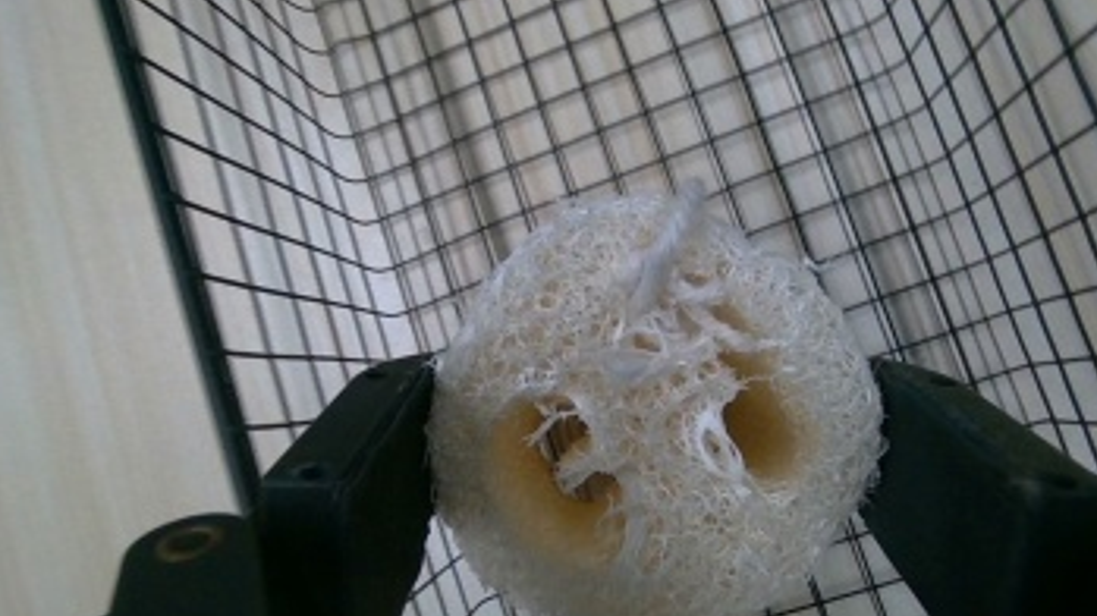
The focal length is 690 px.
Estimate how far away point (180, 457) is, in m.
0.196
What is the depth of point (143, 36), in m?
0.204
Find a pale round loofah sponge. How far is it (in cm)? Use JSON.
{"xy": [658, 444], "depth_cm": 7.6}
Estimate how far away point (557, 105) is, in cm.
18.4
